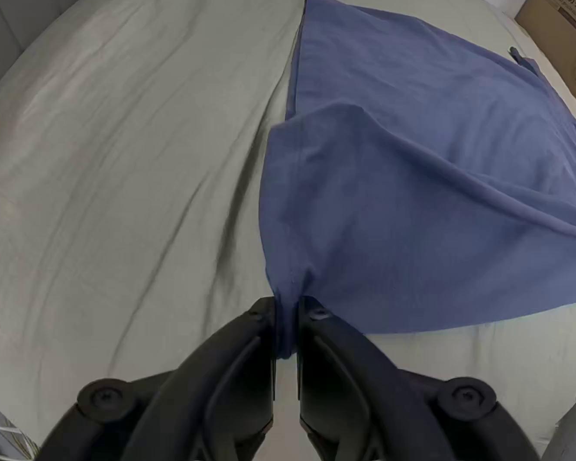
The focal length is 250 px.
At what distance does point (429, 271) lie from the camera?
0.15 metres

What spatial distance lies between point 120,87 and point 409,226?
26.7 cm

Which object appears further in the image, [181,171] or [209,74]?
[209,74]

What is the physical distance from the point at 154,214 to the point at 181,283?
0.151ft

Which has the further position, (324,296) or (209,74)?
(209,74)

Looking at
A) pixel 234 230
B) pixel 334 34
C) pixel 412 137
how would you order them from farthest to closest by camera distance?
1. pixel 334 34
2. pixel 412 137
3. pixel 234 230

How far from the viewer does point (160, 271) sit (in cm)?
12.9

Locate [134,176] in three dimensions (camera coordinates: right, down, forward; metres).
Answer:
(-0.103, -0.034, 0.142)

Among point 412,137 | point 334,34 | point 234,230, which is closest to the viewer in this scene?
point 234,230

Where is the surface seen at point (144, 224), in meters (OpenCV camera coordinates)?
(-0.088, -0.001, 0.135)

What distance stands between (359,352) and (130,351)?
0.12 meters

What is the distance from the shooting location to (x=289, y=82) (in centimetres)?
17.4

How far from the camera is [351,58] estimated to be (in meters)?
0.19

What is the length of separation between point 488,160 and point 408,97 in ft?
0.31

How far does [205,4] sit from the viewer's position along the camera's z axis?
207 mm

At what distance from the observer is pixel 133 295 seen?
0.404 ft

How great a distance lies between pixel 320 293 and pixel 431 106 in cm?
18.8

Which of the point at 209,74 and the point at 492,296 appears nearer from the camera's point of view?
the point at 492,296

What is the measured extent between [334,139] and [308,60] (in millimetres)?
91

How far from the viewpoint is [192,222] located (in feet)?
0.45

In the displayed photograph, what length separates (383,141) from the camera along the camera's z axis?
0.16m

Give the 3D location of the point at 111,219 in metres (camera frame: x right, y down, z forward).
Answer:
(-0.114, -0.003, 0.133)

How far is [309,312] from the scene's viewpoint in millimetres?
92
